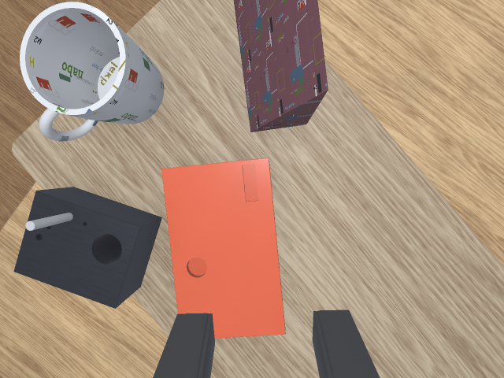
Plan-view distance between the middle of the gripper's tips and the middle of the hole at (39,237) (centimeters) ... 23.5
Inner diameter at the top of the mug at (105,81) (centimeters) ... 8.1
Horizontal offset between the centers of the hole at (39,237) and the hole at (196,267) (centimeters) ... 15.2
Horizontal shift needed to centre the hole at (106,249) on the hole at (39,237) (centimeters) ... 7.0
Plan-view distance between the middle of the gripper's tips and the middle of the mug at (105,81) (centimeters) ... 21.3
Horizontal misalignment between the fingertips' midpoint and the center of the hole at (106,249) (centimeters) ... 16.8
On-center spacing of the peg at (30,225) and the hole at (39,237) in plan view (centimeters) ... 3.8
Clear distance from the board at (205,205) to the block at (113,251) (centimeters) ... 0.9
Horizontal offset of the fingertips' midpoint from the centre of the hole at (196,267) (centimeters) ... 11.0
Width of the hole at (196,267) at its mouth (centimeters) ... 2.3
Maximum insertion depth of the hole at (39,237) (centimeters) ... 0.6
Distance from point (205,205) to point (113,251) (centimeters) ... 11.1
